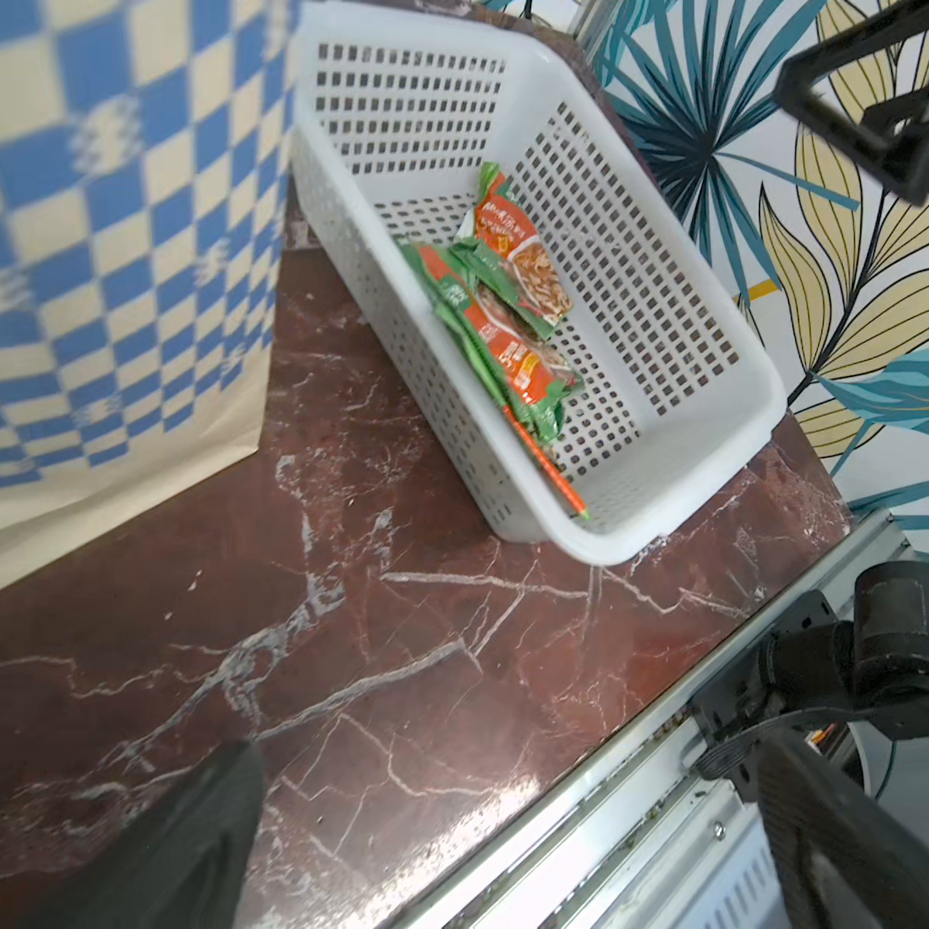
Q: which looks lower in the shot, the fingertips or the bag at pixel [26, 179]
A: the fingertips
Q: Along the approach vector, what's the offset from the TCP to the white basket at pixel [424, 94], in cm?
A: 39.4 cm
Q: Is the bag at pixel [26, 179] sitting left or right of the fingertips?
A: left
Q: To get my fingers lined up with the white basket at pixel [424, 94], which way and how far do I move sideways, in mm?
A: 62 mm to the left
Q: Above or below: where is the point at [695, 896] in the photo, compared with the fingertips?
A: below
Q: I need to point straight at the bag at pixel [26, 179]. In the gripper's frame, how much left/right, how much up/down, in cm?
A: 7.8 cm to the left, 8.8 cm up
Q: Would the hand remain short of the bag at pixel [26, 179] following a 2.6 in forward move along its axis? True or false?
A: false
